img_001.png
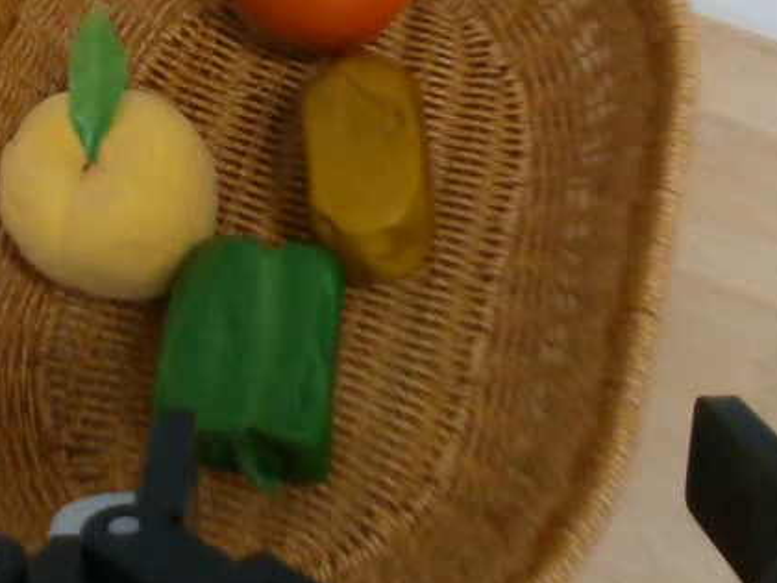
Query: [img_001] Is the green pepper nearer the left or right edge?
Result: Left
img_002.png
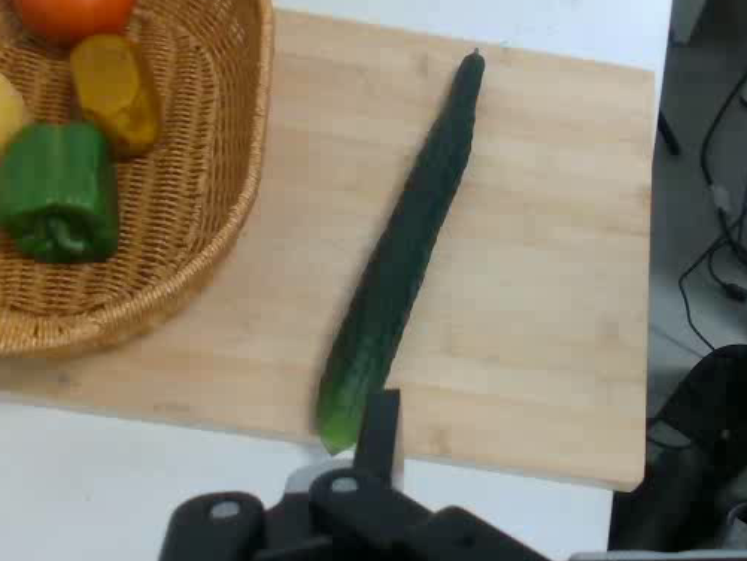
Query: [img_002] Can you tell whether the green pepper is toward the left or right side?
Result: Left
